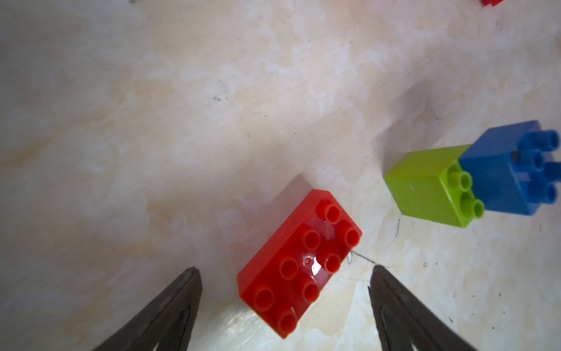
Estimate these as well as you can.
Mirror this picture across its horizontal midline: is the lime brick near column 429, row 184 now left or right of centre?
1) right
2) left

1

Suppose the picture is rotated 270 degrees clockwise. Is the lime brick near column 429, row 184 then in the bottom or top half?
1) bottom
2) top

2

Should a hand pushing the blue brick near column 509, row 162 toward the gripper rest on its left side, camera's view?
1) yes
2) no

2

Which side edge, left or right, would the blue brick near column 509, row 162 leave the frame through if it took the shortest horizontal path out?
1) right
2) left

1

